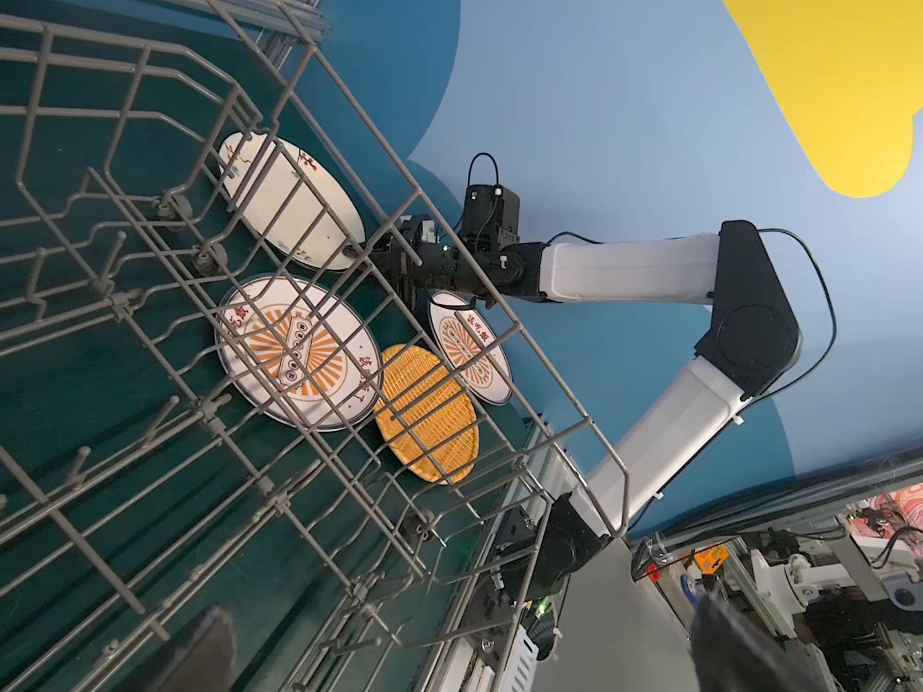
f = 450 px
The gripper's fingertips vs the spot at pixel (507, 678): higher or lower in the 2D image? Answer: higher
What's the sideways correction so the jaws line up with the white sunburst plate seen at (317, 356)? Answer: 150 millimeters to the left
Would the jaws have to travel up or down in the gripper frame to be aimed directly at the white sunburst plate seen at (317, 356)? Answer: down
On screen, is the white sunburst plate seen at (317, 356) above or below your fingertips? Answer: above
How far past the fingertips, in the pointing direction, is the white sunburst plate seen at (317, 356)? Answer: 376 millimeters
